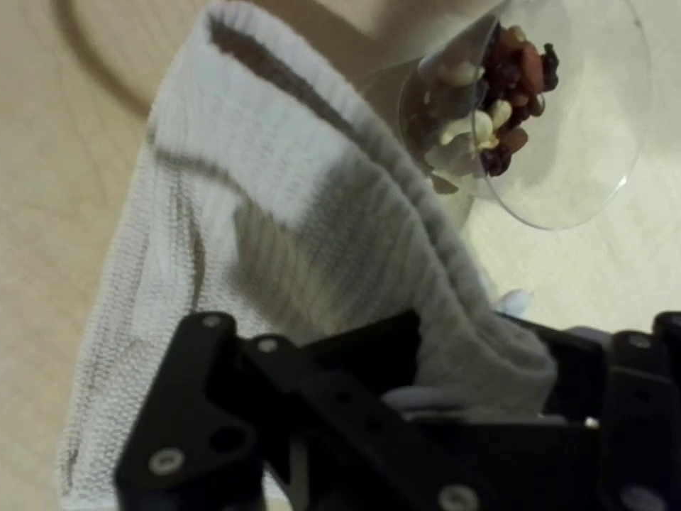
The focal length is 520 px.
Prompt: Pixel x=7, y=101: how much farther than pixel x=265, y=343, in cm? Number only.
Response: 4.7

Prompt: Guess how far pixel x=40, y=352 is from the lens. (in cm) Number only.
Response: 18.2

Prompt: Compare the cup @ x=581, y=167 with pixel x=196, y=262: which one is closer to the camera?
Response: pixel x=196, y=262

Prompt: Relative to the camera, is pixel x=499, y=482 farther off than pixel x=105, y=117?
Response: nope

Prompt: camera to pixel x=2, y=101 distance pls
(in cm) Number only.
Response: 16.4

